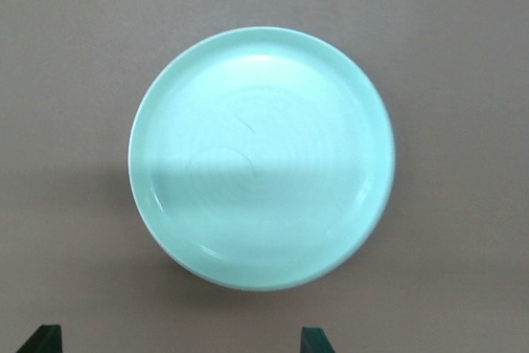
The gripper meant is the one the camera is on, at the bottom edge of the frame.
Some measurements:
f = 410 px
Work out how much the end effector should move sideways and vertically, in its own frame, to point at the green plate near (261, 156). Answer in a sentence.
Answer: The in-plane displacement from the gripper axis to the green plate near (261, 156) amounts to 4.9 cm right and 6.9 cm up.
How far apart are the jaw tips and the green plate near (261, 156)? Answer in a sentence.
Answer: The green plate near (261, 156) lies roughly 16.4 cm from the fingertips.
